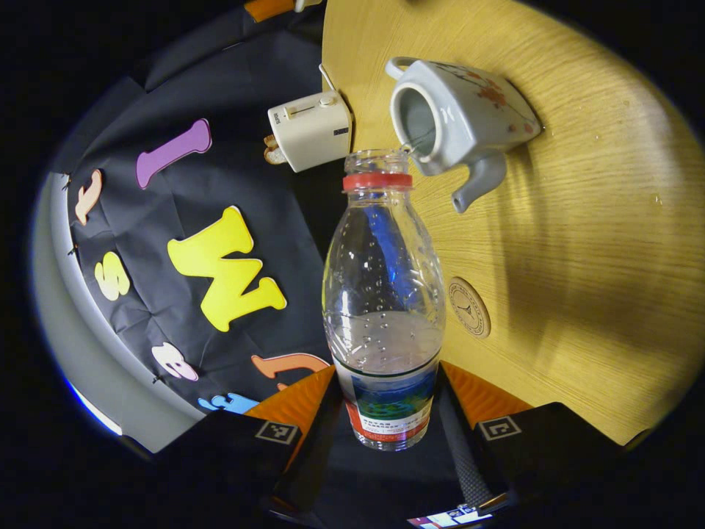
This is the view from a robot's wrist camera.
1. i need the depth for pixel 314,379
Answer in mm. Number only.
120
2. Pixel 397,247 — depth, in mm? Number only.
92
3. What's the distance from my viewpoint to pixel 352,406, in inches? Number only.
4.3
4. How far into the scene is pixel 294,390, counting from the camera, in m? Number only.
0.108
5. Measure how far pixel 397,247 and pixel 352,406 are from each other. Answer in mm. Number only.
100
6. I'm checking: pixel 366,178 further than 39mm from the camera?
Yes
